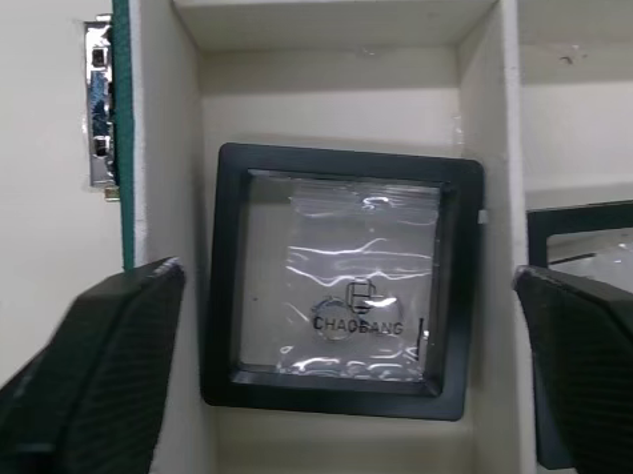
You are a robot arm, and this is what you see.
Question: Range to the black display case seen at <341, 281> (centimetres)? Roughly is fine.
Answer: 14 cm.

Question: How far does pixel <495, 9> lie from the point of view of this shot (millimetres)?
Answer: 121 mm.

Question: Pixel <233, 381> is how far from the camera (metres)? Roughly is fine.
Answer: 0.14 m.

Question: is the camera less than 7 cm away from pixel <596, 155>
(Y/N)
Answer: N.

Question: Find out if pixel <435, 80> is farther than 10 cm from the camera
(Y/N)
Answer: Y.

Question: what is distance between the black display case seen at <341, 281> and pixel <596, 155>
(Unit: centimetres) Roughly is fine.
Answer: 8 cm.

